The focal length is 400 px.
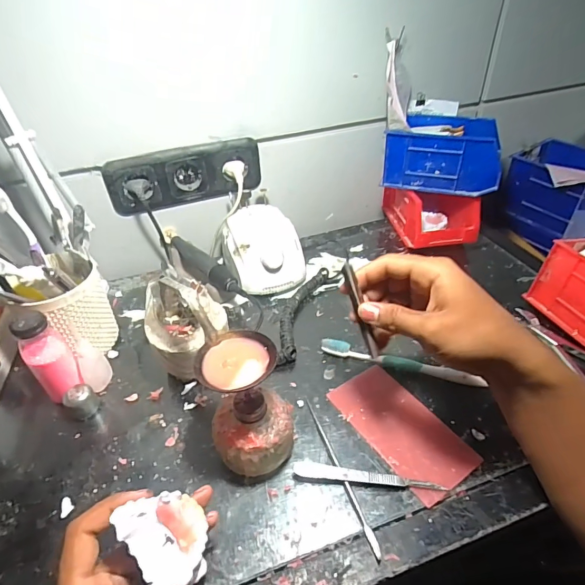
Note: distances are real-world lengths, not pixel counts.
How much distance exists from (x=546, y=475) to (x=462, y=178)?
1.319ft

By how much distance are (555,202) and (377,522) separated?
620mm

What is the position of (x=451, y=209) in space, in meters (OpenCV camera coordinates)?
(0.256, -0.133, 0.644)

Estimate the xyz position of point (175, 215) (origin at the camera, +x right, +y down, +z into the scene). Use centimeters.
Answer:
(-22.0, -14.5, 75.3)

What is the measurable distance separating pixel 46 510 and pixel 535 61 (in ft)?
3.786

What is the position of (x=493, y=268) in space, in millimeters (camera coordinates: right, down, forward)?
(299, -36, 598)

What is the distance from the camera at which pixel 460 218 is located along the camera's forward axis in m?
0.633

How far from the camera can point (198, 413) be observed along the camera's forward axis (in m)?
0.428

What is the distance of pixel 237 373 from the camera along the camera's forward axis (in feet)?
1.131

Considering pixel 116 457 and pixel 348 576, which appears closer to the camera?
pixel 348 576

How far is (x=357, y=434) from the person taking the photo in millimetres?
403

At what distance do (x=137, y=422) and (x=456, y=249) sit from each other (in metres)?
0.547

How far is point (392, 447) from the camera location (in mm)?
388

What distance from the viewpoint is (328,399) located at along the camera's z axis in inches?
17.16

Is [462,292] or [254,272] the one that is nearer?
[462,292]

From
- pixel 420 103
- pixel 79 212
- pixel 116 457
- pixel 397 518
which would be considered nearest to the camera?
pixel 397 518

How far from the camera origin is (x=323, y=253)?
2.128 ft

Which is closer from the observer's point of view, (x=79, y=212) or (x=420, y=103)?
(x=79, y=212)

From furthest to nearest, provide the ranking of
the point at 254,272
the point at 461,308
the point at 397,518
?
the point at 254,272, the point at 397,518, the point at 461,308

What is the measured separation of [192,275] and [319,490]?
0.362 metres

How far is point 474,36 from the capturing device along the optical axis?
0.653 m

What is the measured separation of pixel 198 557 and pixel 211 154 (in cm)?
48.9

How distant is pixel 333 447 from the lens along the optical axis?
1.291ft
